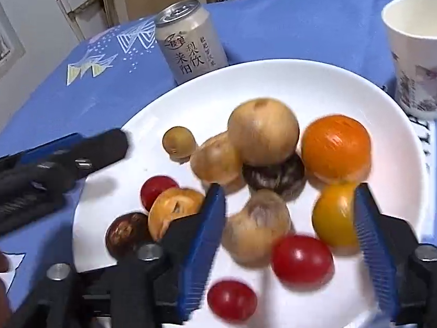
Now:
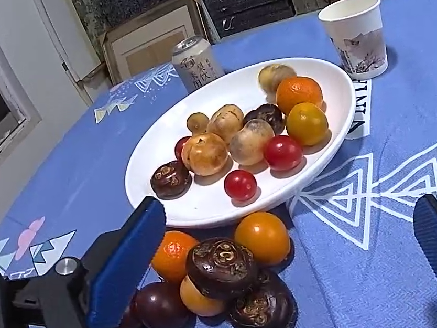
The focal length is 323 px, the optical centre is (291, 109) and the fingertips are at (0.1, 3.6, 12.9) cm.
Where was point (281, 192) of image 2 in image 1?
out of view
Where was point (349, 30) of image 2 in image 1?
[429, 55]
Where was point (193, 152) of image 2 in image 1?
[166, 226]
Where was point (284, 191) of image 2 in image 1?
out of view
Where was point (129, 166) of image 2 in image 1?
[81, 200]
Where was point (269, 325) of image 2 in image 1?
out of view
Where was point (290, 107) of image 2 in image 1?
[324, 173]
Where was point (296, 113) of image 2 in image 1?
[331, 204]
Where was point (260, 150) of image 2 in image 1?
[267, 254]
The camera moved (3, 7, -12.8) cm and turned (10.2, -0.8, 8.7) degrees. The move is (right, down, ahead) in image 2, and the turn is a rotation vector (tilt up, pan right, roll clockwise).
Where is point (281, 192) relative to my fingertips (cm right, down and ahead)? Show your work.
Same point in image 1: out of view, so can't triangulate
Depth ≈ 21.8 cm
Right of the camera ≈ -0.7 cm
Down from the camera ≈ 5.8 cm
From the fingertips = (right, down, depth) − fingertips = (-0.7, 5.8, 21.8) − (0.1, 3.6, 12.9) = (-0.8, 2.2, 8.9) cm
Between the fingers? no
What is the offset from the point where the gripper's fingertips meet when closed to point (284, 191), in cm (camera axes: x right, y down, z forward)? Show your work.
Same point in image 1: out of view, so can't triangulate
Depth ≈ 21.9 cm
Right of the camera = (x − centre x) × depth ÷ focal length = (284 − 291) × 21.9 ÷ 323 = -0.5 cm
Down from the camera = (y − centre y) × depth ÷ focal length = (191 − 109) × 21.9 ÷ 323 = 5.6 cm
From the fingertips = (right, down, depth) − fingertips = (-0.5, 5.6, 21.9) − (0.1, 3.6, 12.9) = (-0.6, 2.0, 9.0) cm
Between the fingers? no
